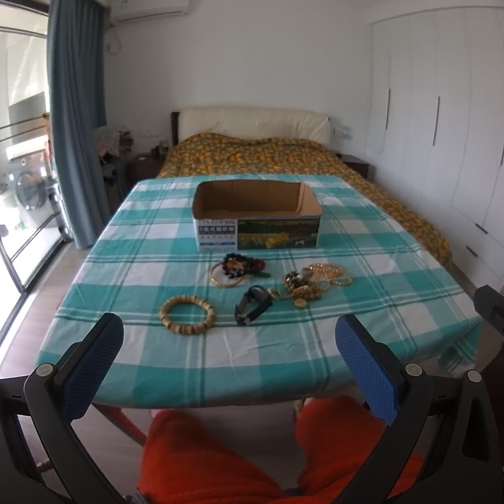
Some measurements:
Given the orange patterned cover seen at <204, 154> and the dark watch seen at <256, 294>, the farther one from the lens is the orange patterned cover.
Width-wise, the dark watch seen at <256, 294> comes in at 0.07 m.
